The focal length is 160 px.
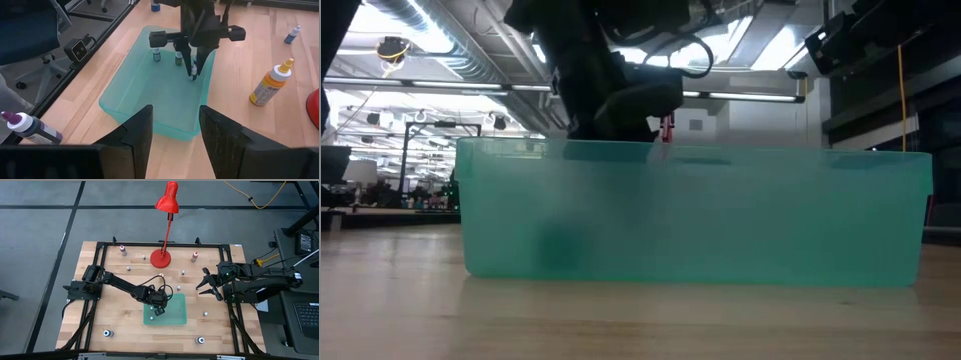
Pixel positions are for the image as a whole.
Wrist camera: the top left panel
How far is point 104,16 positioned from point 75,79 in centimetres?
207.3

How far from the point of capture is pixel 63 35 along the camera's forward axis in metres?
1.963

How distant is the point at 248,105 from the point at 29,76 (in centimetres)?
174.1

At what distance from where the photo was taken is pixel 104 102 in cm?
30.2

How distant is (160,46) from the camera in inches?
12.29

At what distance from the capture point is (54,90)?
1.271 ft

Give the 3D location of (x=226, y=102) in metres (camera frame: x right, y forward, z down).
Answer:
(0.148, 0.351, 0.028)

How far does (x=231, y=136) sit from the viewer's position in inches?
2.58

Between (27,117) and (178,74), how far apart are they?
1.003 feet

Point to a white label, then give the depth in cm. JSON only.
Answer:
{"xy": [267, 91], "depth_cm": 30.0}

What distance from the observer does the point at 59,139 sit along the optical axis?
0.309 metres

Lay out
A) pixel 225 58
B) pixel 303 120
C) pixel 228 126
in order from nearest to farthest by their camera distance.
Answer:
pixel 228 126, pixel 303 120, pixel 225 58

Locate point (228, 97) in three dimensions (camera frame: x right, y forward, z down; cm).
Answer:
(15.4, 35.9, 1.8)

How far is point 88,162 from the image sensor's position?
0.118 ft

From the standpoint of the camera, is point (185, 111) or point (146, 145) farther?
point (185, 111)

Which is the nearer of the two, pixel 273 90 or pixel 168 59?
pixel 273 90

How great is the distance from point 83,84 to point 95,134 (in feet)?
0.468

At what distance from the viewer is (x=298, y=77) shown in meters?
0.381
